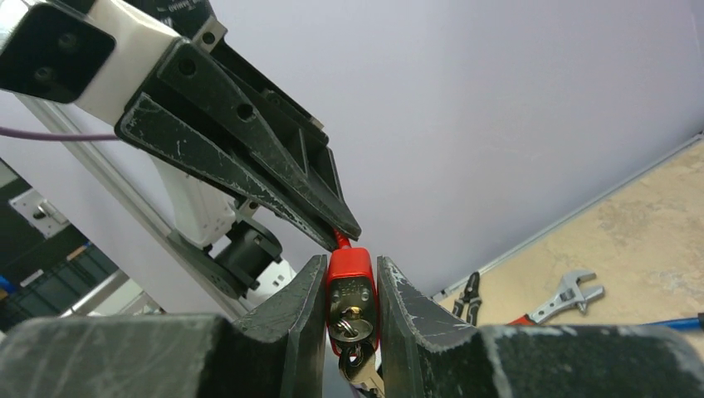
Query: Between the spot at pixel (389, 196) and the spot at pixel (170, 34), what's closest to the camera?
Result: the spot at pixel (170, 34)
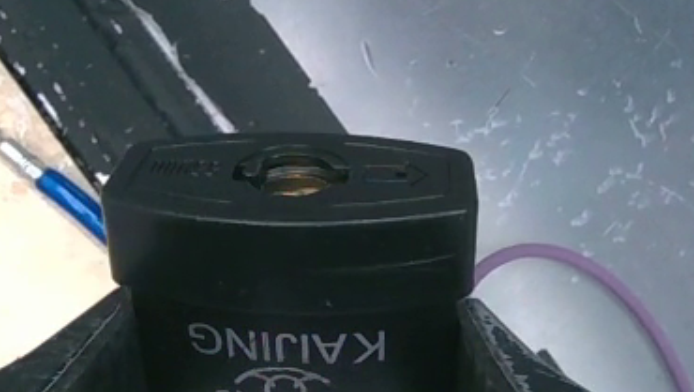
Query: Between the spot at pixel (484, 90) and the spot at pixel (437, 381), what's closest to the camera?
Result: the spot at pixel (437, 381)
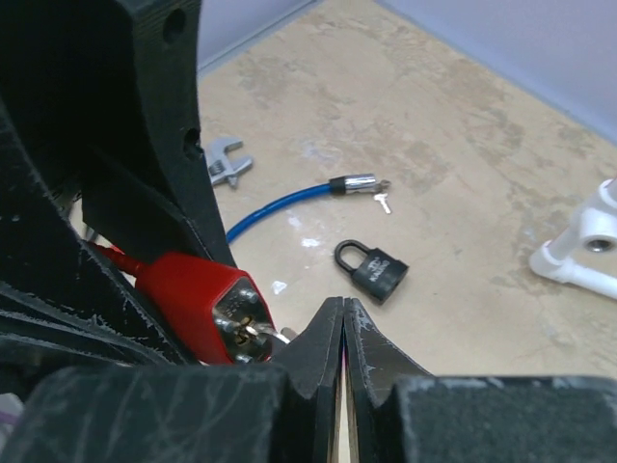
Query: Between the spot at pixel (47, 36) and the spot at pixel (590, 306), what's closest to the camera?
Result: the spot at pixel (47, 36)
